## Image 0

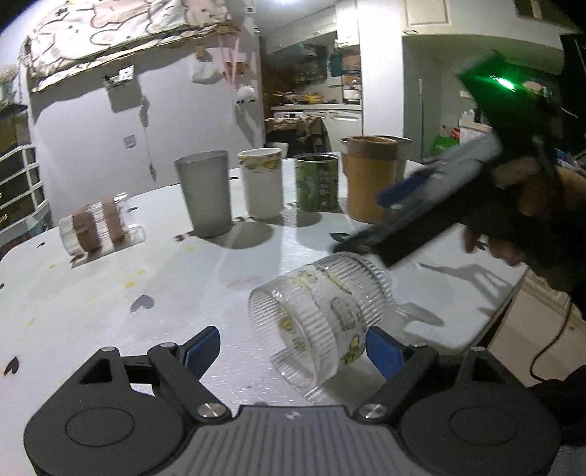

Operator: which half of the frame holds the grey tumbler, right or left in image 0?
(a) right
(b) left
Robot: b
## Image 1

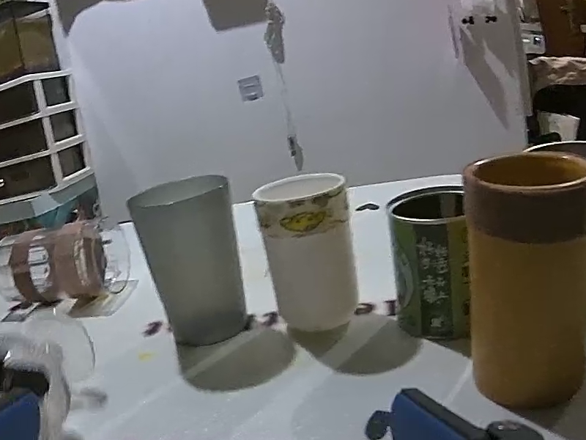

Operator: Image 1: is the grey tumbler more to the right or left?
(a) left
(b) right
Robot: a
